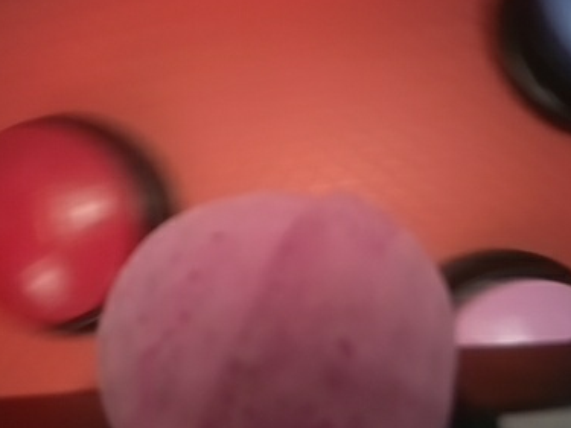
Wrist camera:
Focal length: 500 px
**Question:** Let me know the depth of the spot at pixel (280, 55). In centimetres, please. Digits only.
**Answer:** 20.3

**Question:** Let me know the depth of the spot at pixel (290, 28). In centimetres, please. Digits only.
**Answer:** 20.3

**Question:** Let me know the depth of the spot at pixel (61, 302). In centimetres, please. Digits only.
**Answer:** 17.3

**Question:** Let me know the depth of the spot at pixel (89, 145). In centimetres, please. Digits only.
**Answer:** 18.2

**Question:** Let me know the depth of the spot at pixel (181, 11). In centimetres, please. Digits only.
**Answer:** 20.6

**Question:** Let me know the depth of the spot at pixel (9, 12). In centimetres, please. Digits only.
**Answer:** 21.1

